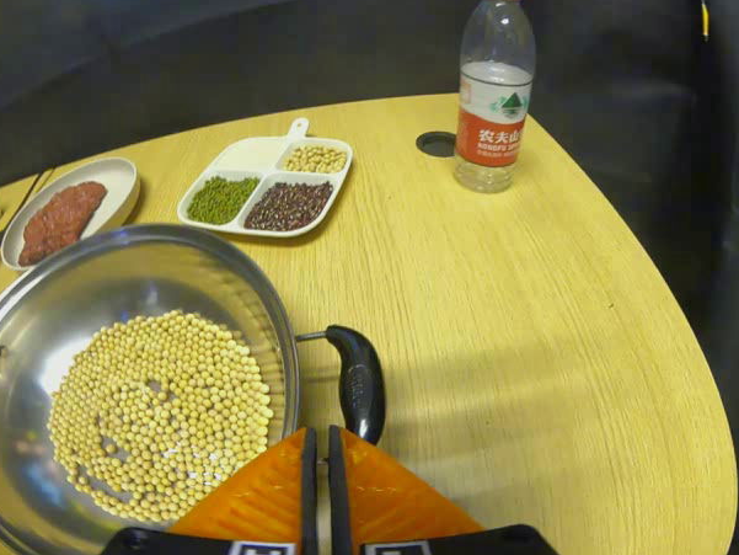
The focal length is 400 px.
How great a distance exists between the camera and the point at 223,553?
57mm

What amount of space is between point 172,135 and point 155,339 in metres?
0.411

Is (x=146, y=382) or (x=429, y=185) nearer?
(x=146, y=382)

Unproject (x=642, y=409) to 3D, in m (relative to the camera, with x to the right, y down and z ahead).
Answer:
(0.190, 0.101, 0.209)

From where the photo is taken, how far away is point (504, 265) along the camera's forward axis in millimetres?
300

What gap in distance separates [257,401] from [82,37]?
0.600 metres

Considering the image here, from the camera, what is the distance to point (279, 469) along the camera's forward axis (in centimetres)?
10.6

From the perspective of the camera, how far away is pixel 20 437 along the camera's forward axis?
185 mm

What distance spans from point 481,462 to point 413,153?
34.7 centimetres

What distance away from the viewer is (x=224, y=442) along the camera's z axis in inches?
8.25

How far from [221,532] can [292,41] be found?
0.568m

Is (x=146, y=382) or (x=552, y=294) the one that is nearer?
(x=146, y=382)

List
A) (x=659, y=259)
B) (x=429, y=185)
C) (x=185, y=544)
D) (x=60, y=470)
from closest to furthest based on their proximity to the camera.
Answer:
(x=185, y=544) < (x=60, y=470) < (x=429, y=185) < (x=659, y=259)

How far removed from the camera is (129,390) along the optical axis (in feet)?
0.762

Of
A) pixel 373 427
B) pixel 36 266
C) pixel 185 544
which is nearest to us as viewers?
pixel 185 544

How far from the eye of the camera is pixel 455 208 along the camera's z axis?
347mm

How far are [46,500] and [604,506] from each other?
14.14 inches

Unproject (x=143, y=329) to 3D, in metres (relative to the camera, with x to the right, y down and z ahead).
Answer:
(-0.173, 0.047, 0.265)

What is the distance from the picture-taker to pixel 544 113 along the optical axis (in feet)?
1.809

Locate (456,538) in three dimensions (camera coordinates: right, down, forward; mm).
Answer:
(21, 62, 65)

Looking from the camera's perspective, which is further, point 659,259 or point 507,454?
point 659,259

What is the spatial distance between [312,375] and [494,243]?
0.188m

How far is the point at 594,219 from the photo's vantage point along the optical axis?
32.8 centimetres
